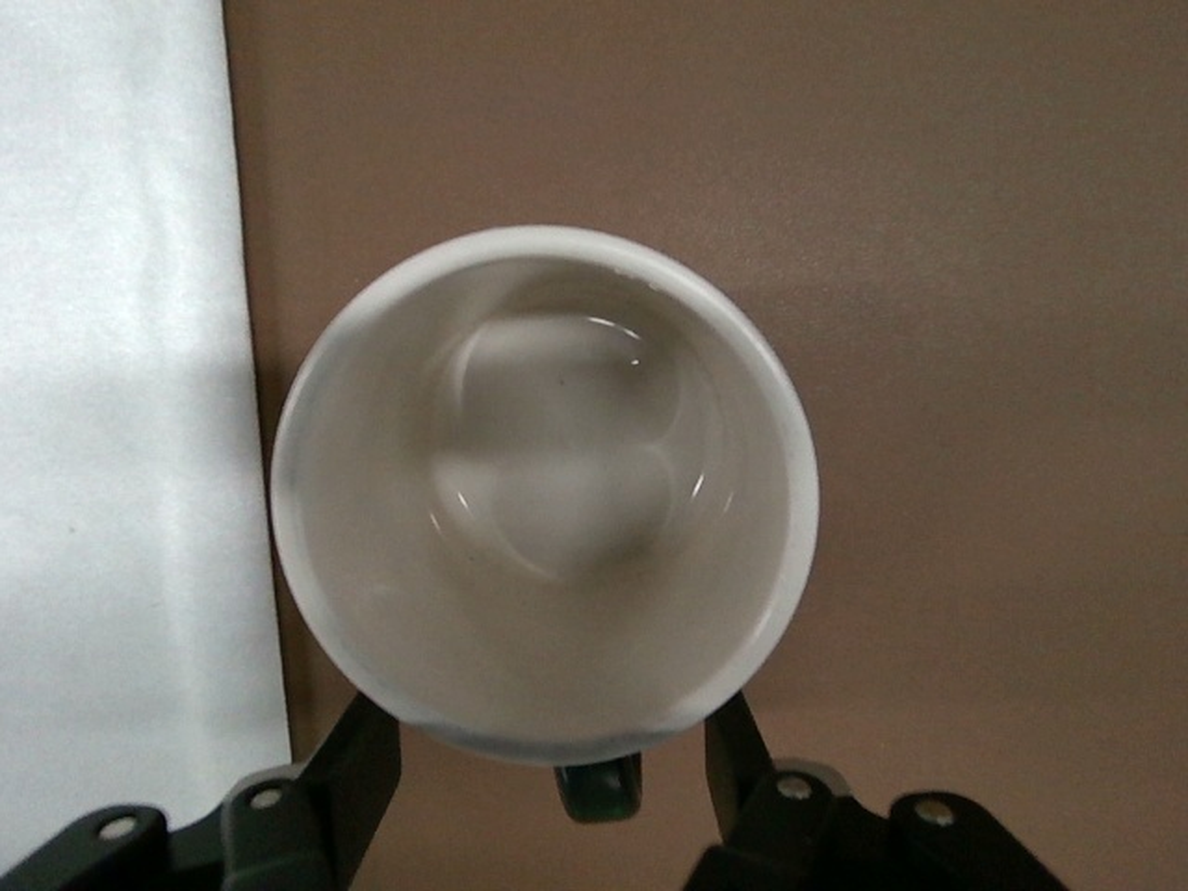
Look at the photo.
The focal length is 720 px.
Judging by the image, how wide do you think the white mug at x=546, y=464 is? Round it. 9 cm, roughly.
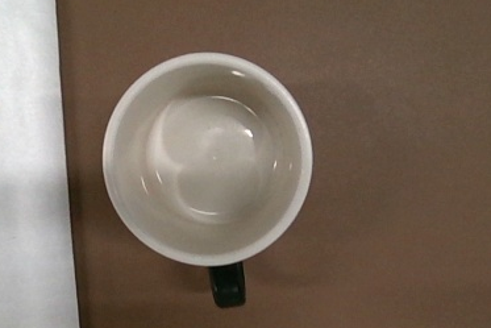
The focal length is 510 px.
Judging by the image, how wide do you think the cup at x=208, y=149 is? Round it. 10 cm, roughly.
